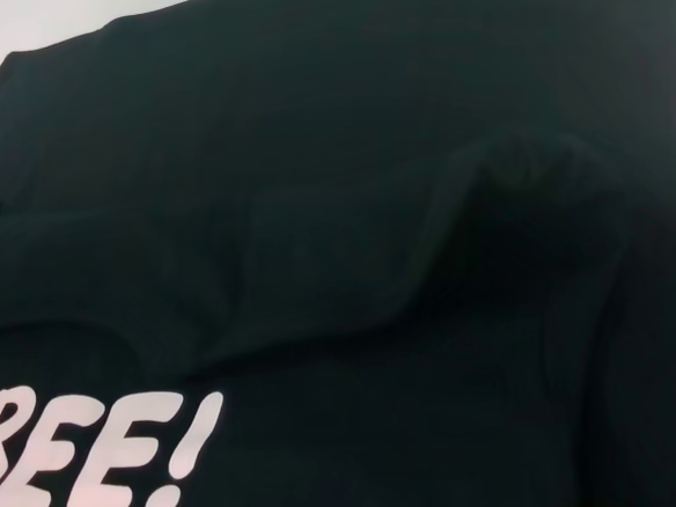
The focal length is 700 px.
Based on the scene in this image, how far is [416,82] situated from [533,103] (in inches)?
2.68

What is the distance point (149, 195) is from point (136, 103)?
0.102 m

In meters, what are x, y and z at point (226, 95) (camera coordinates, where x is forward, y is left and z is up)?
(0.427, 0.068, 0.096)

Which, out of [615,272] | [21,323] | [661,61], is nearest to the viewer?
[615,272]

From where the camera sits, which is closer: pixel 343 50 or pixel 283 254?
pixel 283 254

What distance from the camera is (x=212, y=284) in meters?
0.320

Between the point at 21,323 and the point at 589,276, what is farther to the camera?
the point at 21,323

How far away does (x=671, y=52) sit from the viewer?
30.0 centimetres

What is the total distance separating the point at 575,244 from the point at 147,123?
0.949 ft

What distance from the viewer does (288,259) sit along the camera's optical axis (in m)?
0.300

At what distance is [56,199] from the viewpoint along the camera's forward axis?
0.434 meters

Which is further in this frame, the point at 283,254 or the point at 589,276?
the point at 283,254

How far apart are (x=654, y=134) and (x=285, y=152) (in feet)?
0.576

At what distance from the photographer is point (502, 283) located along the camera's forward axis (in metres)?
0.258

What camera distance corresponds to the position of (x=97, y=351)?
32.2 cm

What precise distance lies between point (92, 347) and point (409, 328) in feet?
0.508

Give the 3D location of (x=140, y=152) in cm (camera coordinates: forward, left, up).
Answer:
(42.4, 11.8, 6.1)

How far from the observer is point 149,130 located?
1.427 feet

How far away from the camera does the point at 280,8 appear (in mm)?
472

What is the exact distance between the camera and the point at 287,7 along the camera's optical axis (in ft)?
1.543

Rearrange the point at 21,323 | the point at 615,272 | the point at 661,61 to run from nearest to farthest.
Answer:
the point at 615,272 < the point at 661,61 < the point at 21,323

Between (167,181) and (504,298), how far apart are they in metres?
0.216

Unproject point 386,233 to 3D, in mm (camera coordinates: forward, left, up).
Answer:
(290, -20, 8)
